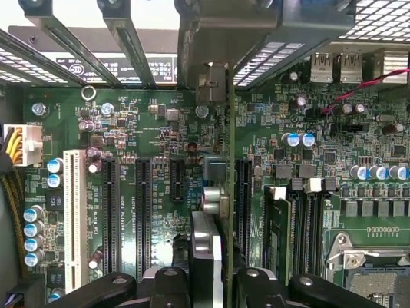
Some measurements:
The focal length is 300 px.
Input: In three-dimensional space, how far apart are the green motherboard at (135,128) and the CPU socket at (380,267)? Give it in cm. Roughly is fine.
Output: 18
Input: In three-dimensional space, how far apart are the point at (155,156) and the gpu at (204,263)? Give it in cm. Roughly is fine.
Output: 9
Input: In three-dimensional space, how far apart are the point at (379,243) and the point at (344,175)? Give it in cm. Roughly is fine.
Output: 5
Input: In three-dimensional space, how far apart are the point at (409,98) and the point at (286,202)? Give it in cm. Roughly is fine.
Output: 10
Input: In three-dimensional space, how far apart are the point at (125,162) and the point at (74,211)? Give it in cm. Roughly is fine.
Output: 4
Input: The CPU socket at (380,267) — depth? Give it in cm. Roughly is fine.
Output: 20
